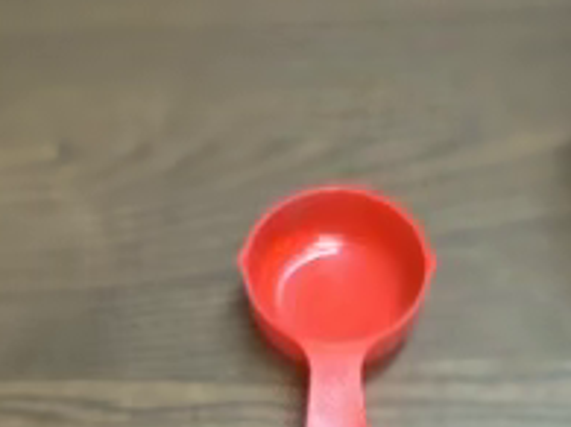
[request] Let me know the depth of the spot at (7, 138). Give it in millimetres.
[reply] Depth: 422 mm.
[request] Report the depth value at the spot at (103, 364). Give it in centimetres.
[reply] 34 cm or so.
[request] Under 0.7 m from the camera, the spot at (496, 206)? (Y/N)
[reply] Y
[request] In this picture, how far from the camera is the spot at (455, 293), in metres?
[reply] About 0.36 m.
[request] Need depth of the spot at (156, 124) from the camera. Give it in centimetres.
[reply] Approximately 43 cm.
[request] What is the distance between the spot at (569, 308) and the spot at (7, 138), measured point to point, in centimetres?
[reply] About 25 cm apart.
